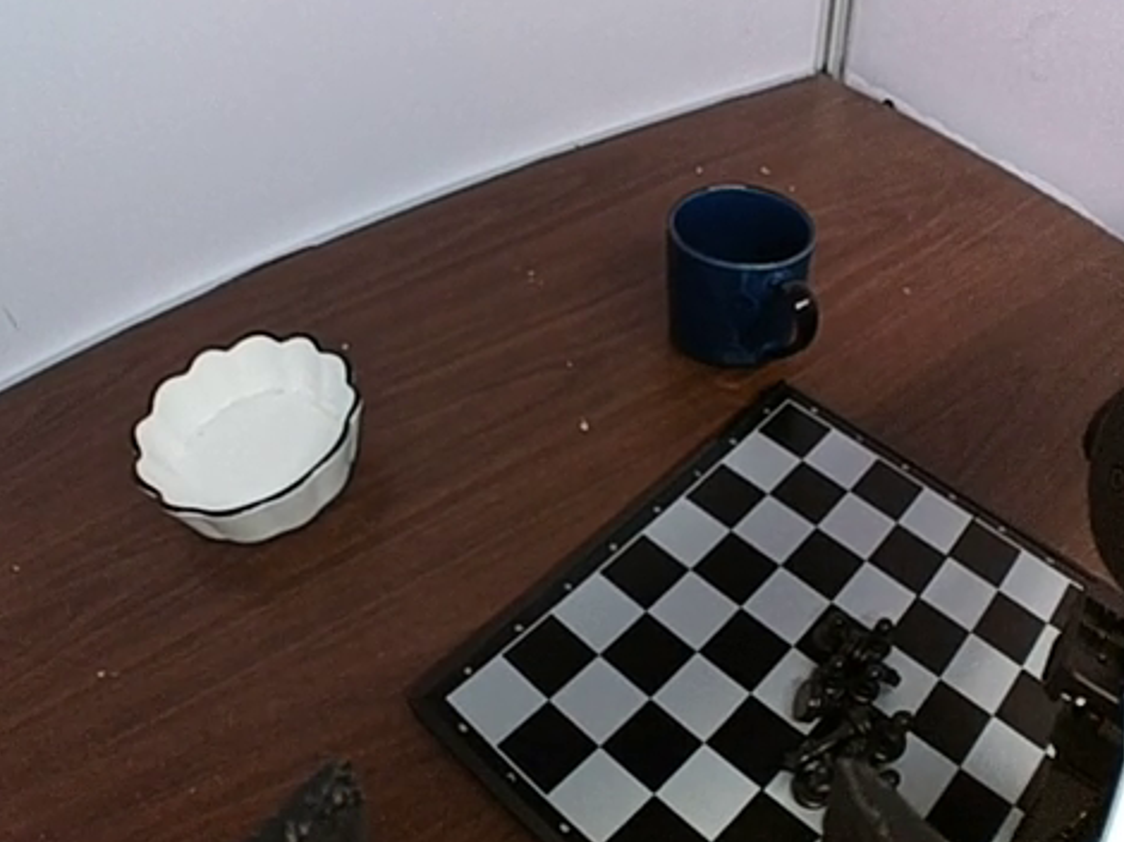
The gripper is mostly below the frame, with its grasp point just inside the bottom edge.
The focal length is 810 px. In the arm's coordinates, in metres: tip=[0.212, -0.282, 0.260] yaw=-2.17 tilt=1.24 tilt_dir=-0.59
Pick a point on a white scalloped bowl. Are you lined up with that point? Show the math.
White scalloped bowl: pixel (249, 436)
Where the gripper would land, going straight down: below the image
Gap right in the image ~ -0.212 m
Gap up in the image ~ 0.280 m
Image right, in the arm's axes = (cos(yaw), sin(yaw)) = (cos(-2.17), sin(-2.17)) = (-0.564, -0.826)
Image up, in the arm's axes = (-sin(yaw), cos(yaw)) = (0.826, -0.564)
Move = gap right * image right + gap up * image up = -0.212 * (-0.564, -0.826) + 0.280 * (0.826, -0.564) = (0.351, 0.017) m
Target = tip + move = (0.212, -0.282) + (0.351, 0.017) = (0.563, -0.265) m
Length of the move = sqrt(0.351**2 + 0.017**2) = 0.351 m
Lined up (within 0.02 m)? 0.351 >= 0.02, so no
